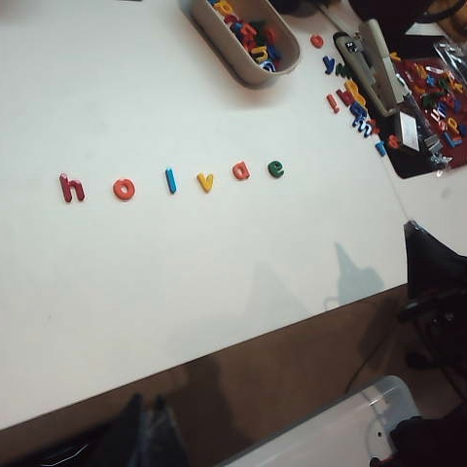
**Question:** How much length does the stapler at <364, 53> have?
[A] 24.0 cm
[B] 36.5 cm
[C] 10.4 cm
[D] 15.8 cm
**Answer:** D

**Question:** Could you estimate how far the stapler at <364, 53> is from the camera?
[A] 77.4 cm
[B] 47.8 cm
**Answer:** A

